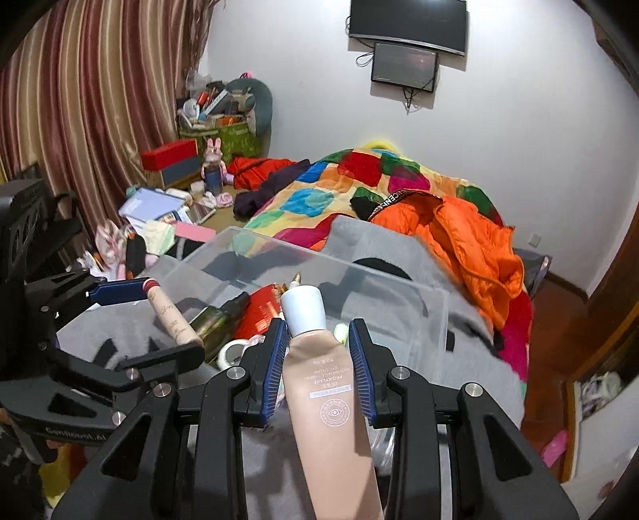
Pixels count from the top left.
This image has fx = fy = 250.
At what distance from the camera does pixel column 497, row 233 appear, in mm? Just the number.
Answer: 516
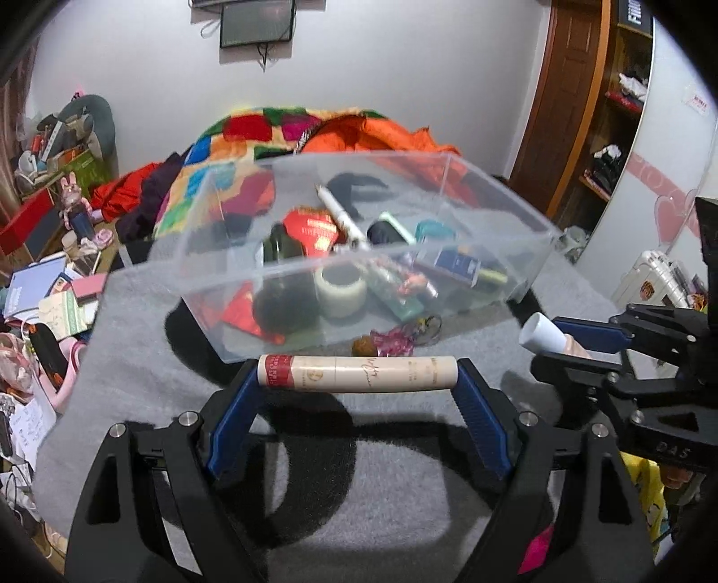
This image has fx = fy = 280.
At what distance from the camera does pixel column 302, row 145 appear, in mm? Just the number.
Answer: 533
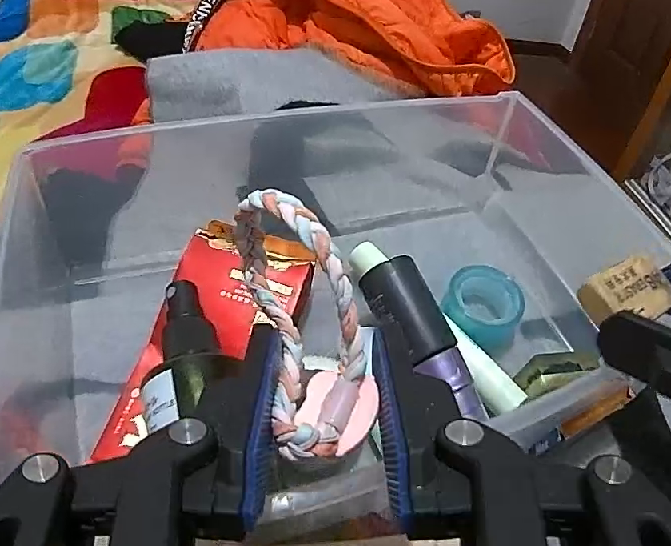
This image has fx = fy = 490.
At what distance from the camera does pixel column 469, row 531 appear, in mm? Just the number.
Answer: 66
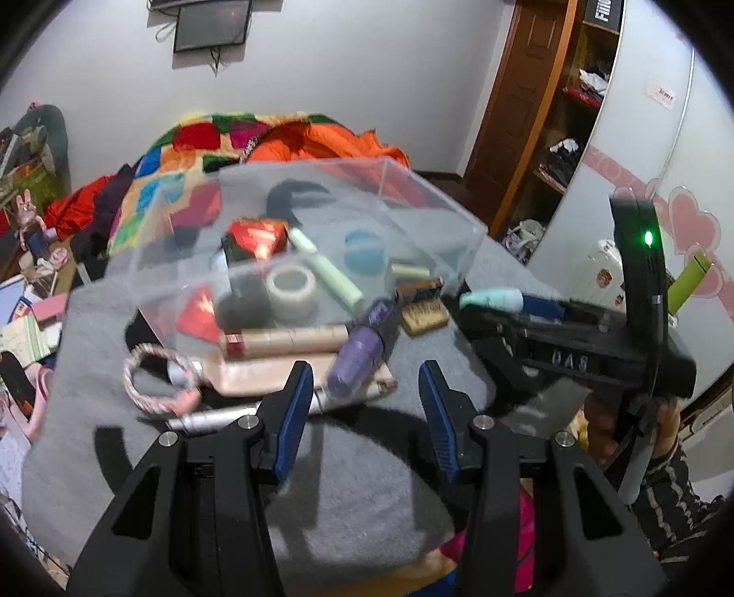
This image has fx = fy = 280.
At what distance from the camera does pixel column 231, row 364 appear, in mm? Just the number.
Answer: 159
